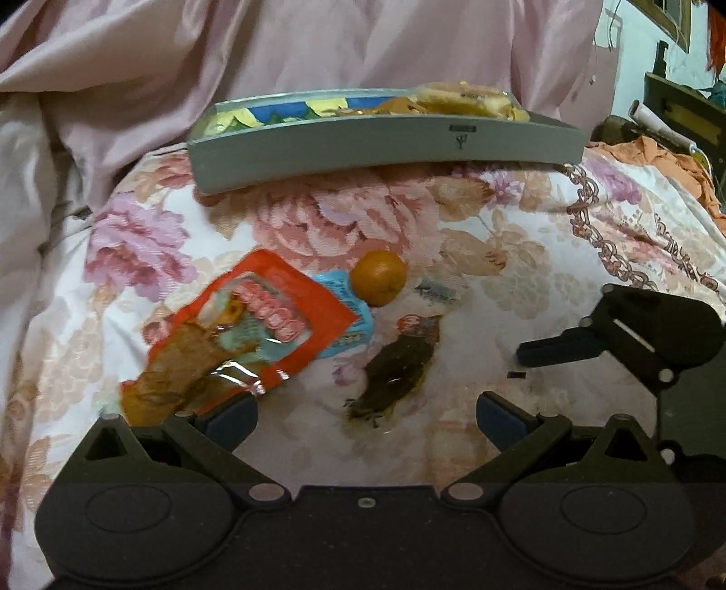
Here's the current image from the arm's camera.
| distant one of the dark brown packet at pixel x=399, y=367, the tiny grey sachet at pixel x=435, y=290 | The tiny grey sachet |
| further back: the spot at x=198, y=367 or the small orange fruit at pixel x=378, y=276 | The small orange fruit at pixel x=378, y=276 |
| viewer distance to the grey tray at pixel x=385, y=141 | 198 millimetres |
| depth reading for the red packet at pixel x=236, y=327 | 160 millimetres |
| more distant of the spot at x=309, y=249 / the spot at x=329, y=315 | The spot at x=309, y=249 |
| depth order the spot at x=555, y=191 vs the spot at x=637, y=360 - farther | The spot at x=555, y=191 |
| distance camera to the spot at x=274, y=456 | 146 millimetres |
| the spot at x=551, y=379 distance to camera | 186 millimetres |
